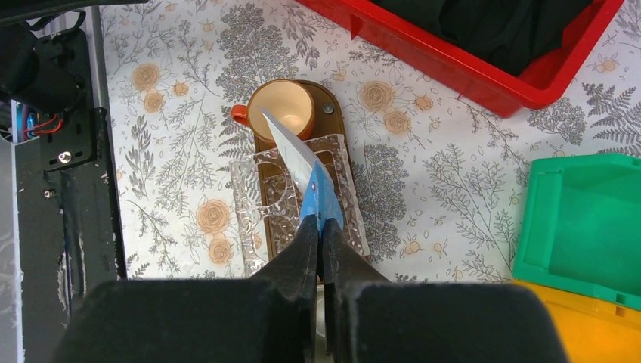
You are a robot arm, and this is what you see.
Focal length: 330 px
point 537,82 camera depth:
33.3 cm
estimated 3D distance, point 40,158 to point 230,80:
26.1 cm
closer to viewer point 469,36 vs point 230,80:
point 469,36
